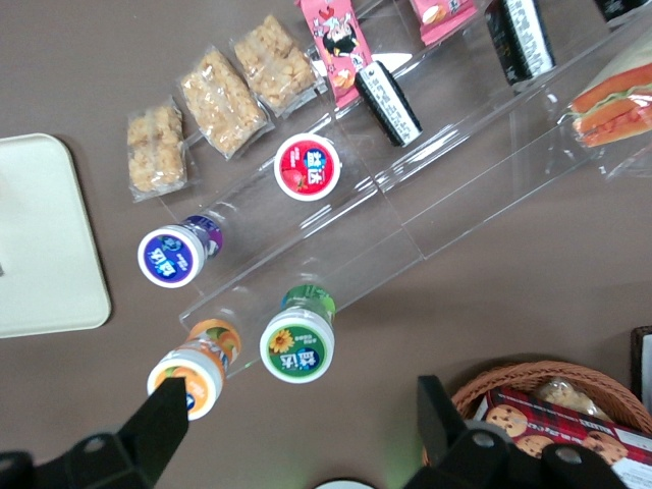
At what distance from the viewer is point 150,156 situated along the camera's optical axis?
17.63 inches

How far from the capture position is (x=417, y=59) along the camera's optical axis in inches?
17.75

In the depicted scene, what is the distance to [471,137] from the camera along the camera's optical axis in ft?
1.539

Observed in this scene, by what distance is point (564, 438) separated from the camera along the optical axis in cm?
44.7

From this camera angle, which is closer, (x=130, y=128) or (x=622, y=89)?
(x=622, y=89)

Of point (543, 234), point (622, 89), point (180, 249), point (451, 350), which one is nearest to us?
point (622, 89)

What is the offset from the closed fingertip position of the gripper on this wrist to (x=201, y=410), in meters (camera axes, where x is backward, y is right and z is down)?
(-0.152, -0.092, 0.077)

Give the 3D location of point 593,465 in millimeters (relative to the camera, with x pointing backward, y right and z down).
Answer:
(-86, 58, 49)

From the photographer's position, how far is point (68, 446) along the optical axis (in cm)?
60.1

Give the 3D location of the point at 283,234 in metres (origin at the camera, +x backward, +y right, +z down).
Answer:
(-0.509, -0.060, -0.013)

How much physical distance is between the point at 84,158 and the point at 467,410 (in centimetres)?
59.4

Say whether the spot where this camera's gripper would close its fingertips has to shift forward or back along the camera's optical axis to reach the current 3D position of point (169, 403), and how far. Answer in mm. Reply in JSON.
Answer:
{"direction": "back", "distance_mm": 32}

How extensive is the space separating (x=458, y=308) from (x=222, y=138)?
0.363 m

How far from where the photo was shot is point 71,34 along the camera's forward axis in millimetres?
471

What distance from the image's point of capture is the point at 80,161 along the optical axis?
50.5cm

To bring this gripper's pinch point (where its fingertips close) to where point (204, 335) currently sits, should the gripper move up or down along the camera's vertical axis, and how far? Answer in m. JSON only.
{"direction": "down", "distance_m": 0.027}

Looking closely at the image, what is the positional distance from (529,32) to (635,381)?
0.475 meters

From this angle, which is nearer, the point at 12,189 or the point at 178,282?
the point at 178,282

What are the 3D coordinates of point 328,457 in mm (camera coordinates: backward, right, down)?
(-578, -3, 316)

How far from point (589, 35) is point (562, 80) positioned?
0.165 m

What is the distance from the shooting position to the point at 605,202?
0.478 m

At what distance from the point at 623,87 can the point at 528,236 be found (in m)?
0.246

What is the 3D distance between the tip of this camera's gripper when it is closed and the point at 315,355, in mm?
139

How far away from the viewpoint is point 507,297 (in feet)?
1.676

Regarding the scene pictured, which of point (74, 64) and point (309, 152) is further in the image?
point (74, 64)

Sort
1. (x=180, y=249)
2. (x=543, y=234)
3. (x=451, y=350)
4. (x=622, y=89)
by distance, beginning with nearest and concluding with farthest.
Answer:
(x=622, y=89), (x=180, y=249), (x=543, y=234), (x=451, y=350)

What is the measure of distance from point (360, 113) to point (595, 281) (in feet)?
1.208
